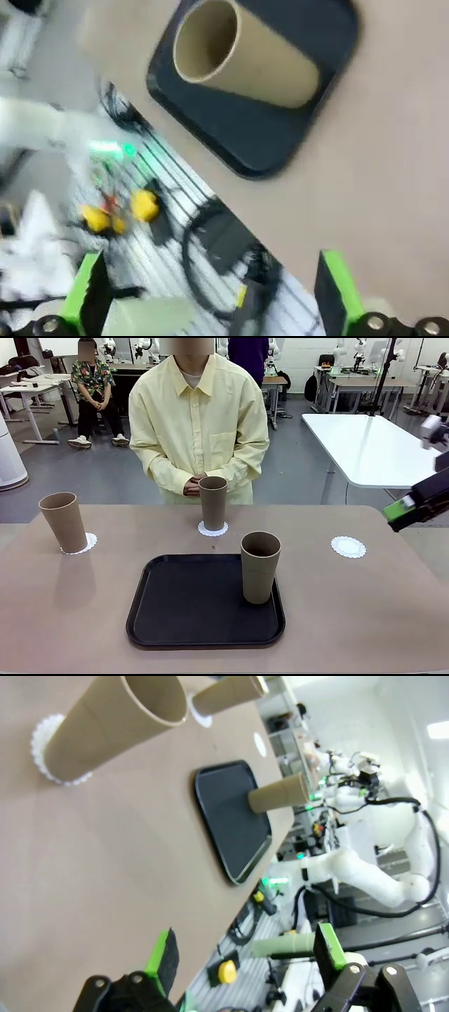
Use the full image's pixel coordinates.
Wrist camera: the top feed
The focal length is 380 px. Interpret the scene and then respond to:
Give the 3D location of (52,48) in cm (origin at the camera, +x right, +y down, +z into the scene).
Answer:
(-161.6, -111.7, 323.7)

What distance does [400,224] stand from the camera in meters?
0.355

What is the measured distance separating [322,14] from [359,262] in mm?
293

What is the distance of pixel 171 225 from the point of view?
79.1cm

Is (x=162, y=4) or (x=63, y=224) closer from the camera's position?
(x=162, y=4)

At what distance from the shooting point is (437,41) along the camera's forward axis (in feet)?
1.119

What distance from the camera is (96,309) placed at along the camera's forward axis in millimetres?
116

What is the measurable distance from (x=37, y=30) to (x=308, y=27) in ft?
12.988

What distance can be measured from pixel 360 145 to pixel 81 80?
263.3 centimetres

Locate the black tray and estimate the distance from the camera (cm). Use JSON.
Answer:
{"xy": [328, 16], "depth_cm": 42.9}

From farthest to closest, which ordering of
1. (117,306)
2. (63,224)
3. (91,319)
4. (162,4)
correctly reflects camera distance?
(63,224) → (162,4) → (117,306) → (91,319)

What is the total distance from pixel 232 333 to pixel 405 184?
38.8 centimetres

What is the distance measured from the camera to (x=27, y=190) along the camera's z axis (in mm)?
3140

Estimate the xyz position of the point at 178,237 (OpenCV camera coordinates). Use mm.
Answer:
(-93, 143, 776)

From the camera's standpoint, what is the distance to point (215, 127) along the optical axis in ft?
1.766

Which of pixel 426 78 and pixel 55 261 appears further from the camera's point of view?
pixel 55 261

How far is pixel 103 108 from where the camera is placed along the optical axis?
0.983m

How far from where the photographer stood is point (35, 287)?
1.088 metres
